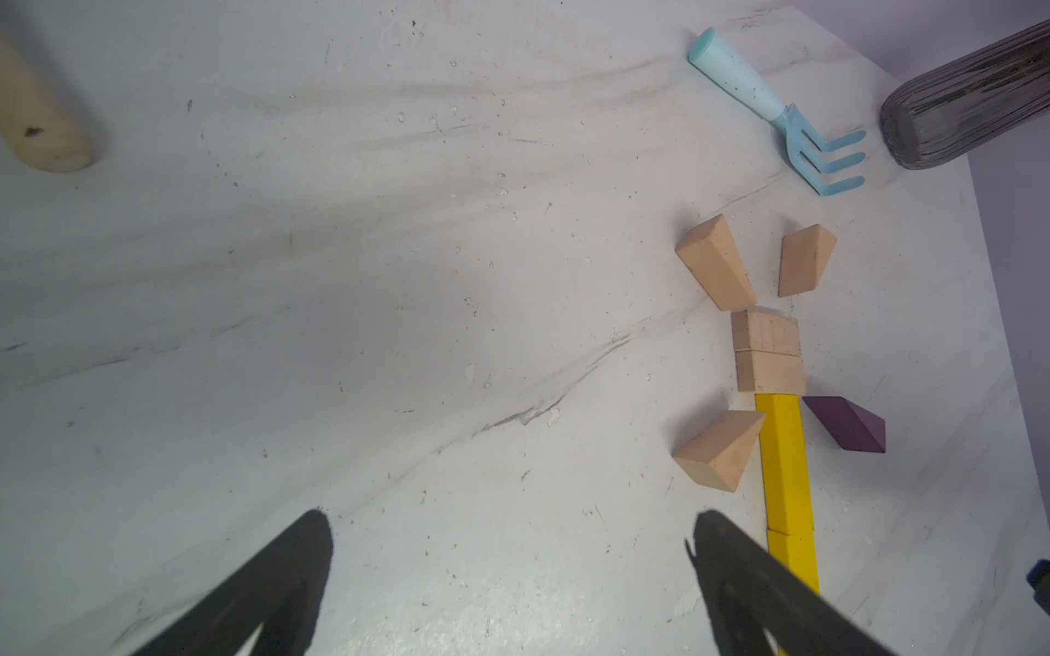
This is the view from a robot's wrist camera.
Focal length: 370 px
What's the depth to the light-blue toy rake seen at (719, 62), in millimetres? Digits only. 316
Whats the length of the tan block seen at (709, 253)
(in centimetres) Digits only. 6.6
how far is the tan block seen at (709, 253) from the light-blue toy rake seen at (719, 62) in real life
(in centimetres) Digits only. 17.5
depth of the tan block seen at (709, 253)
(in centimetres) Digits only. 26.3
